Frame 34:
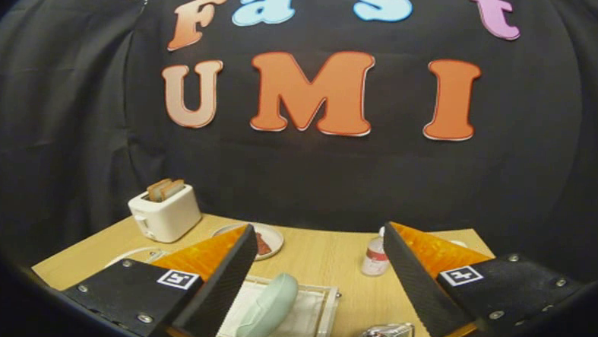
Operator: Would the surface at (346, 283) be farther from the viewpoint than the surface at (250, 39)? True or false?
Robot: False
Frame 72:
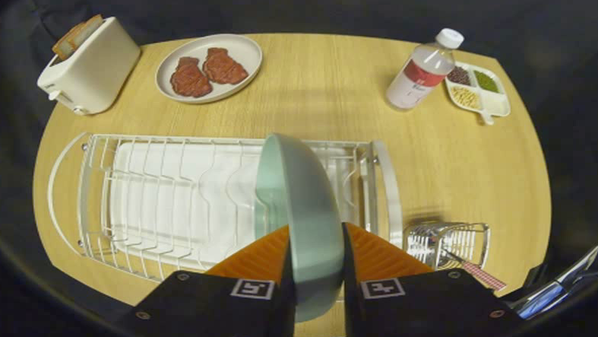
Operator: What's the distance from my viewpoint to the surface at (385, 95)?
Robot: 37.3 centimetres
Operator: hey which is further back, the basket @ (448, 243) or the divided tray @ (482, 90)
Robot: The divided tray
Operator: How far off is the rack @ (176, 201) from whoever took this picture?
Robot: 32.6 centimetres
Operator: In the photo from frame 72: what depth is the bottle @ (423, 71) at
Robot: 26.3 centimetres
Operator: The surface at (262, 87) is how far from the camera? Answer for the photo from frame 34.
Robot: 65.7 centimetres
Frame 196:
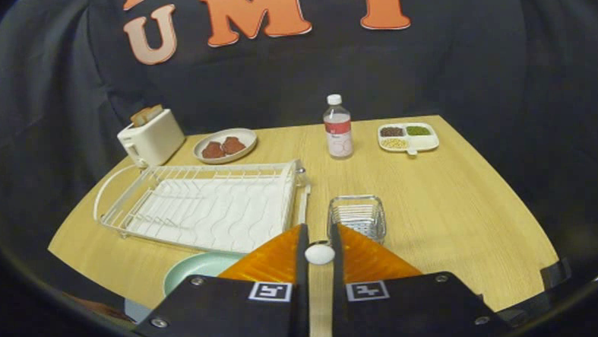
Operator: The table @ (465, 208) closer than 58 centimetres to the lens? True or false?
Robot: True
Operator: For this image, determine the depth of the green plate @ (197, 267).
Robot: 36.0 centimetres
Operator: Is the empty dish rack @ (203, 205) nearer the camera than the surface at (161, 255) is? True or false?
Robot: False
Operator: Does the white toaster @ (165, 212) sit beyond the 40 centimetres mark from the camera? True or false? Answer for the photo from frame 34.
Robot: True
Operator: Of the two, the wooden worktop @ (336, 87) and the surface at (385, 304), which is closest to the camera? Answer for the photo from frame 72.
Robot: The surface at (385, 304)
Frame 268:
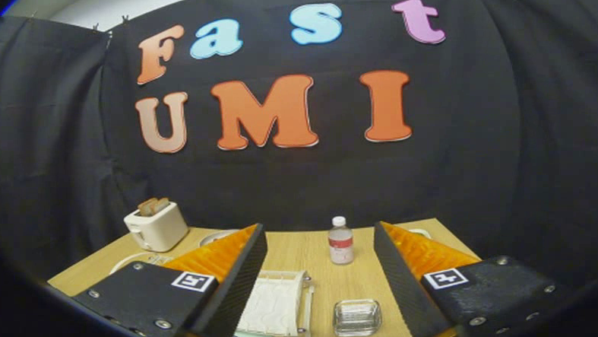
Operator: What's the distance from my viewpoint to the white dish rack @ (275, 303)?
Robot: 48.2 centimetres
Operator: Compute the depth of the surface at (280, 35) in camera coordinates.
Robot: 67.0 centimetres
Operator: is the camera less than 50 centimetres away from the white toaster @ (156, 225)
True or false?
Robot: False
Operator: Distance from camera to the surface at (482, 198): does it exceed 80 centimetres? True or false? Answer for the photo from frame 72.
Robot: False
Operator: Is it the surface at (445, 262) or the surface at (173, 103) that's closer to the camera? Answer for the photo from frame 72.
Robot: The surface at (445, 262)
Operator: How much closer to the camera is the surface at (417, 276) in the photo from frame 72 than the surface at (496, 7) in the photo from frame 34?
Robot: 30.6 centimetres
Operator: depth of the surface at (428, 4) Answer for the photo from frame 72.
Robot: 34.7 centimetres
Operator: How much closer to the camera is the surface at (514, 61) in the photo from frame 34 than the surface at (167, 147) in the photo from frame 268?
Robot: 41.1 centimetres
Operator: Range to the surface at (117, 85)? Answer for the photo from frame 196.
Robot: 80.9 centimetres
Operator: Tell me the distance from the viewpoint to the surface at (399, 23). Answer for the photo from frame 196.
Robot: 54.9 centimetres
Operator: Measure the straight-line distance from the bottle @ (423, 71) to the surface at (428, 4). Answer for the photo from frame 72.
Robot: 27.3 centimetres
